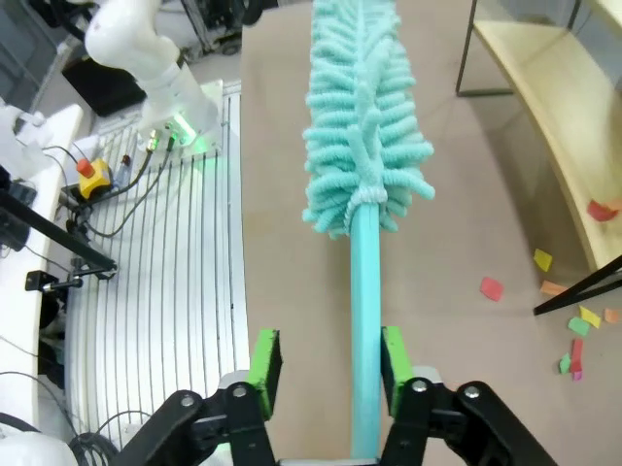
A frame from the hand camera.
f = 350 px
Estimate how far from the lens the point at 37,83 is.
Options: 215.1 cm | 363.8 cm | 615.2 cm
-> 215.1 cm
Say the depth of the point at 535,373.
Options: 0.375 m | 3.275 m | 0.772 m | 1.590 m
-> 0.375 m
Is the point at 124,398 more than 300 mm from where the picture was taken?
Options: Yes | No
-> Yes
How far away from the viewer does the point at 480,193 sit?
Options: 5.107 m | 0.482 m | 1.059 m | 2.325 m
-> 0.482 m
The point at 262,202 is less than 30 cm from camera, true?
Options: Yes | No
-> No
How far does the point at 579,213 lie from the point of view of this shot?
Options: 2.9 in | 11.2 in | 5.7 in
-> 11.2 in
